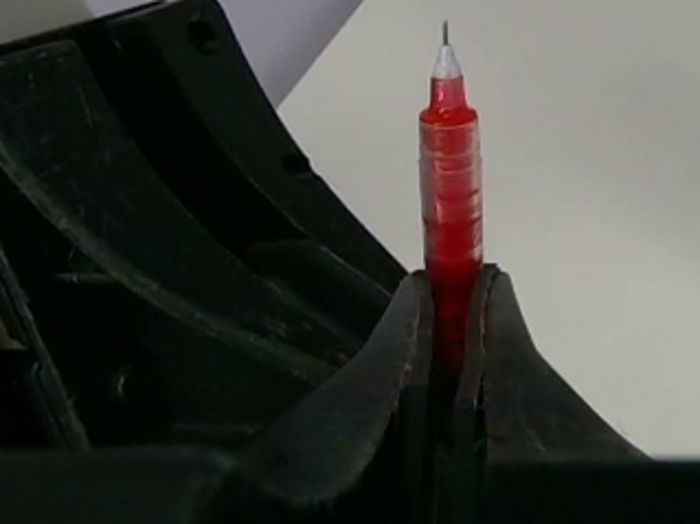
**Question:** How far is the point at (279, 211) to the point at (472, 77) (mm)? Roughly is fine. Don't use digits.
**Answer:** four hundred fourteen millimetres

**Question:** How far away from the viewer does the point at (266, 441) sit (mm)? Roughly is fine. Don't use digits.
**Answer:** eighty-four millimetres

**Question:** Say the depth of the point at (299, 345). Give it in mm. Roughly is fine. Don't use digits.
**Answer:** one hundred fifty-three millimetres

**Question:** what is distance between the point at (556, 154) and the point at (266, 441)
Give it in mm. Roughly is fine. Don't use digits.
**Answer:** four hundred thirty-one millimetres

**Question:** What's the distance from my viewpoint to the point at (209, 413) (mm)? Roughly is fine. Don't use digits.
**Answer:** one hundred sixty millimetres

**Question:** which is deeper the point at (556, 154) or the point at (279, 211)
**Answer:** the point at (556, 154)

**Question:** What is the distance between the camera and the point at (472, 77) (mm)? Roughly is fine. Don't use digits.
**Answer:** five hundred fifty-seven millimetres

